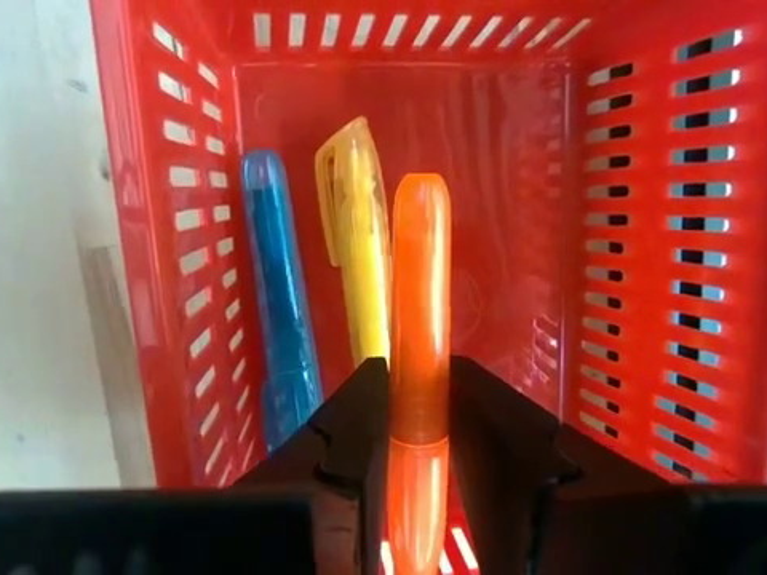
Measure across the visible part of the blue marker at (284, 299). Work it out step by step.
True span ≈ 1.1 cm
Edge pixels: (258, 302), (306, 297)
Span in the image = √((306 − 258)² + (302 − 297)²) = 48 px
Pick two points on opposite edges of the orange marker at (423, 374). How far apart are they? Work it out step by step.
True span ≈ 1.0 cm
Edge pixels: (392, 373), (447, 375)
Span in the image = √((447 − 392)² + (375 − 373)²) = 55 px
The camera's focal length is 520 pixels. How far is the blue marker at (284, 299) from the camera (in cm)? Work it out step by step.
Distance from the camera = focal length × true span ÷ span in the image = 520 × 1.1 ÷ 48 = 11.9 cm
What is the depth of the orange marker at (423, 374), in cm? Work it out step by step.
Distance from the camera = focal length × true span ÷ span in the image = 520 × 1.0 ÷ 55 = 9.5 cm
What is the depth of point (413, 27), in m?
0.11
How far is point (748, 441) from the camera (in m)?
0.11
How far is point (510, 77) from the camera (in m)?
0.13
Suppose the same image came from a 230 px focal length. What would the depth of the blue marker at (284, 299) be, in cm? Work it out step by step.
Distance from the camera = focal length × true span ÷ span in the image = 230 × 1.1 ÷ 48 = 5.3 cm
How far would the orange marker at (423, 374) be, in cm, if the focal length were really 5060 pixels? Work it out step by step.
Distance from the camera = focal length × true span ÷ span in the image = 5060 × 1.0 ÷ 55 = 92.0 cm
